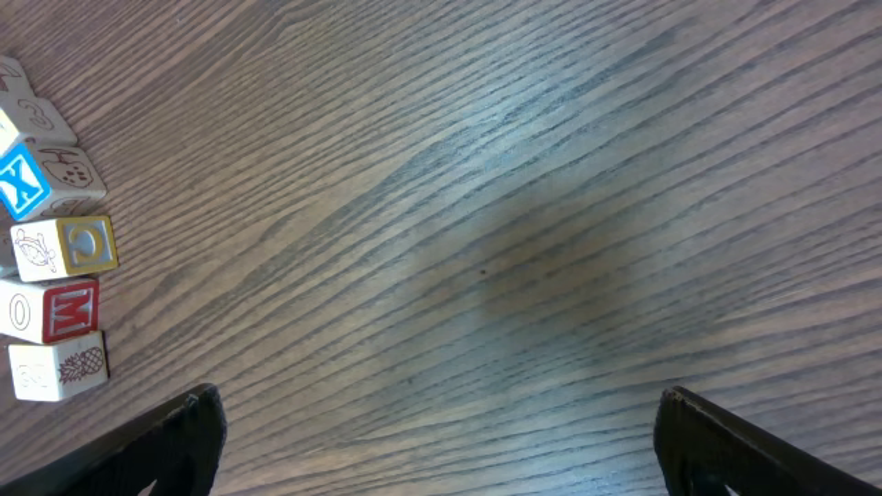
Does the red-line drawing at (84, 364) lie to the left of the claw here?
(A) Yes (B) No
A
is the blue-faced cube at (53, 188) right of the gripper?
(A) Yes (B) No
B
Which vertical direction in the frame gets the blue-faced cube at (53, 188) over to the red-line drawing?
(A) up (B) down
B
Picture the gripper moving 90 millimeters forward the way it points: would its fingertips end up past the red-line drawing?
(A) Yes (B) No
B
